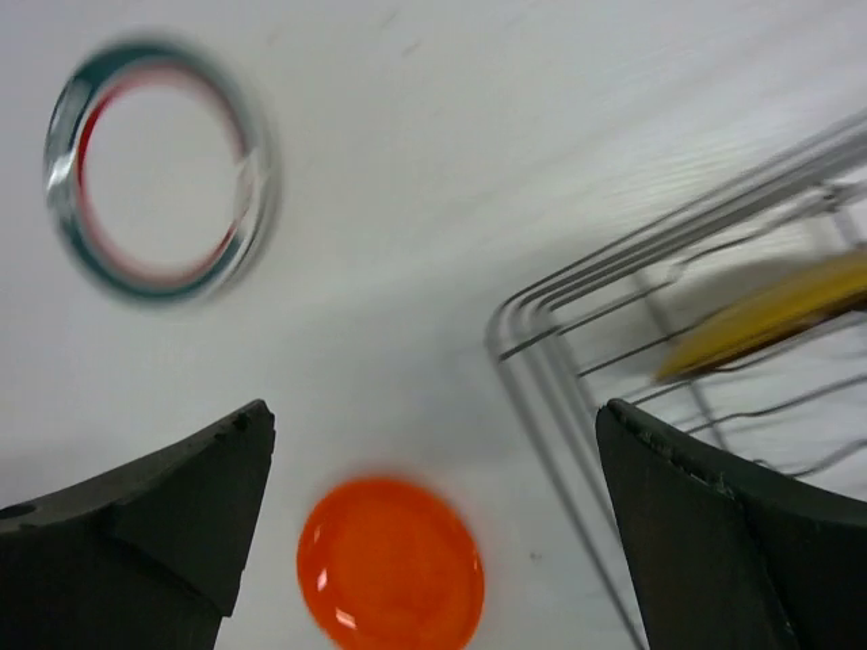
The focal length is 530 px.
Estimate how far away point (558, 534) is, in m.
0.376
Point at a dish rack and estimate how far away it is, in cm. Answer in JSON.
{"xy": [583, 337], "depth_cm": 35.4}
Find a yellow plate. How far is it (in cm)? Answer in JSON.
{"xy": [829, 287], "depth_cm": 21.0}
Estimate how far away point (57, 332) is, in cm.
47.8
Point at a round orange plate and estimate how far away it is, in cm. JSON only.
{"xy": [389, 565], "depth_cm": 41.3}
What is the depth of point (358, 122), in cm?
37.7
